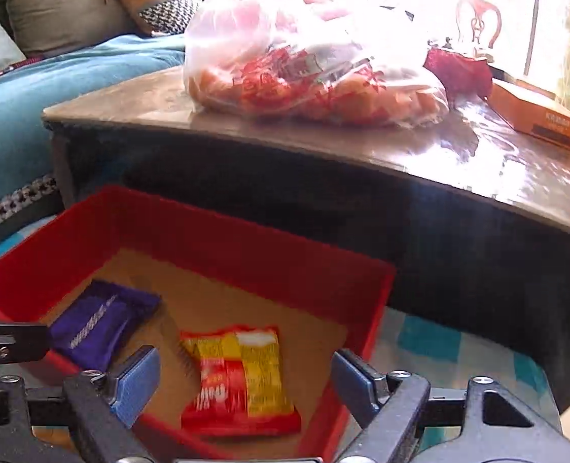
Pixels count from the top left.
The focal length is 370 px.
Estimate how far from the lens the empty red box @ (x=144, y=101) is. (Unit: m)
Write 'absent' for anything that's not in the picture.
absent
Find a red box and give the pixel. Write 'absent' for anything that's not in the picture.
(x=290, y=256)
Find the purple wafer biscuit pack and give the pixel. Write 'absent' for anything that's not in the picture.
(x=102, y=319)
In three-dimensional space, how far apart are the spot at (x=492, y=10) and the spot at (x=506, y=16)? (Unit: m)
0.146
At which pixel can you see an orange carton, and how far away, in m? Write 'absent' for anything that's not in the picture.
(x=543, y=116), 0.408 metres
